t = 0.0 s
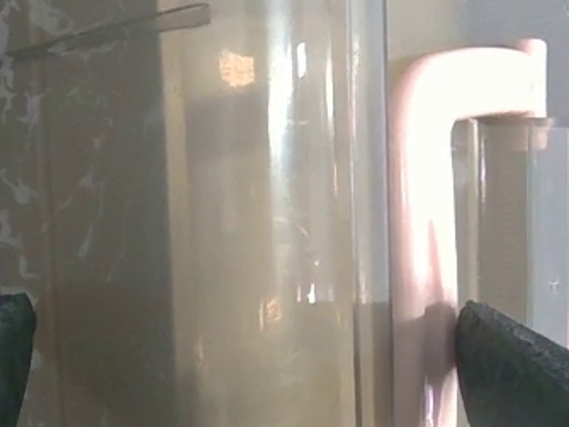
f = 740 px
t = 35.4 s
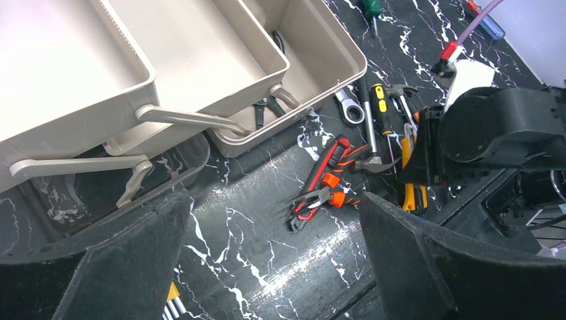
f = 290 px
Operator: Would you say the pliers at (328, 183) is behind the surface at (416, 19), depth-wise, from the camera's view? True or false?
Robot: False
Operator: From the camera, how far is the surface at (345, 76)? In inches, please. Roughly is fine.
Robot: 15in.
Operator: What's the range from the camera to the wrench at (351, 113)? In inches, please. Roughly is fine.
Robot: It's roughly 18in from the lens.
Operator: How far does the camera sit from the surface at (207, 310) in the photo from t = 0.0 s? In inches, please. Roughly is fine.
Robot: Somewhere near 4in.
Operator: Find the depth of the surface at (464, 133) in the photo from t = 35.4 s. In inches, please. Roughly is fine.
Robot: Maybe 9in.
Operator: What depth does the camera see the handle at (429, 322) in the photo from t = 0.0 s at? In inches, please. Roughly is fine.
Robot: The camera is 6in from the handle at (429, 322) in the photo from t = 0.0 s.
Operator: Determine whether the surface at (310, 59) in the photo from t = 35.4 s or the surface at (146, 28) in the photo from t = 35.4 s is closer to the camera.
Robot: The surface at (146, 28) in the photo from t = 35.4 s, by the look of it.
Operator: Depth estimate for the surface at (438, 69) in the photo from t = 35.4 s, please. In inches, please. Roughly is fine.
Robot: I'd estimate 14in.
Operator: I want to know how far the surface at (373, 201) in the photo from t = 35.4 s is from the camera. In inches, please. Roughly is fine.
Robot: Somewhere near 5in.
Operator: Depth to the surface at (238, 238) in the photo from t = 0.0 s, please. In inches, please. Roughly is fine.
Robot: 4in.
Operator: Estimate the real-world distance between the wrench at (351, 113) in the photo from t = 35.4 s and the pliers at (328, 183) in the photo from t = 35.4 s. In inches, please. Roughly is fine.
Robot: About 6in, straight-line.
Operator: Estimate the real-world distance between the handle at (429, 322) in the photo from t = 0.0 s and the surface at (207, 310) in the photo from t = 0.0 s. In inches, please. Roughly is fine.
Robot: My estimate is 2in.
